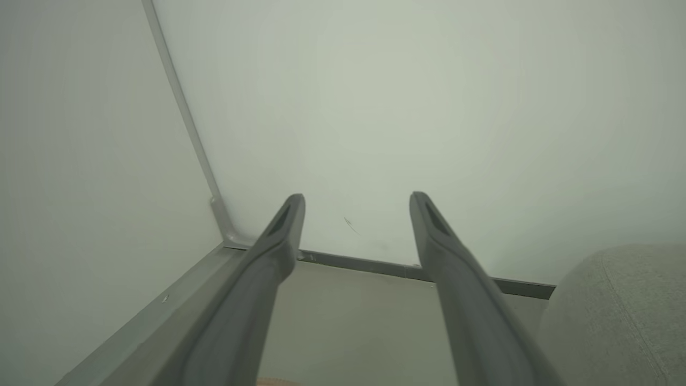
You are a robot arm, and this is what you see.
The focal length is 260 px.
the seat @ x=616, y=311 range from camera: 0.291 m.
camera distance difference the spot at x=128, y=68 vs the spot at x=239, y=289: 0.611 m.
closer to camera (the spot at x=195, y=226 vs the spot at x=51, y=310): The spot at x=51, y=310.
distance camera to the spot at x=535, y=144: 0.536 m.
